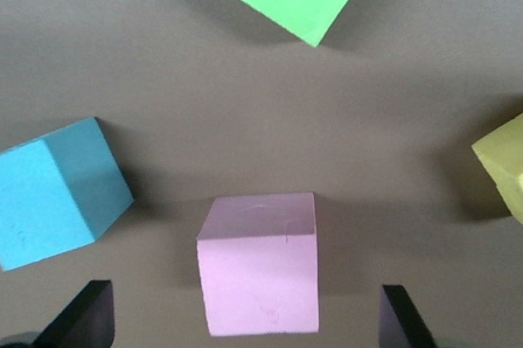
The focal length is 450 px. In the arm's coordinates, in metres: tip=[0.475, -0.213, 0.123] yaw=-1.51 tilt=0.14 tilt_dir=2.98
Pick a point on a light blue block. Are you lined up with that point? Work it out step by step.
Light blue block: pixel (41, 190)
Going straight down, the gripper lands at: (266, 186)
Gap right in the image ≈ -0.113 m
Gap up in the image ≈ 0.019 m
Image right, in the arm's axes = (cos(yaw), sin(yaw)) = (cos(-1.51), sin(-1.51)) = (0.061, -0.998)
Image up, in the arm's axes = (-sin(yaw), cos(yaw)) = (0.998, 0.061)
Move = gap right × image right + gap up × image up = -0.113 × (0.061, -0.998) + 0.019 × (0.998, 0.061) = (0.012, 0.114) m
Target = tip + move = (0.475, -0.213) + (0.012, 0.114) = (0.487, -0.099) m
Distance to move = √(0.012² + 0.114²) = 0.115 m
Lined up (within 0.02 m)? 0.115 ≥ 0.02, so no
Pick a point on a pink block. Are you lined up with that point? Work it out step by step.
Pink block: pixel (258, 264)
Going straight down, the gripper lands at: (266, 186)
Gap right in the image ≈ -0.001 m
Gap up in the image ≈ -0.023 m
Image right, in the arm's axes = (cos(yaw), sin(yaw)) = (cos(-1.51), sin(-1.51)) = (0.061, -0.998)
Image up, in the arm's axes = (-sin(yaw), cos(yaw)) = (0.998, 0.061)
Move = gap right × image right + gap up × image up = -0.001 × (0.061, -0.998) + (-0.023) × (0.998, 0.061) = (-0.023, 0.000) m
Target = tip + move = (0.475, -0.213) + (-0.023, 0.000) = (0.452, -0.213) m
Distance to move = √((-0.023)² + 0.000²) = 0.023 m
Lined up (within 0.02 m)? 0.023 ≥ 0.02, so no
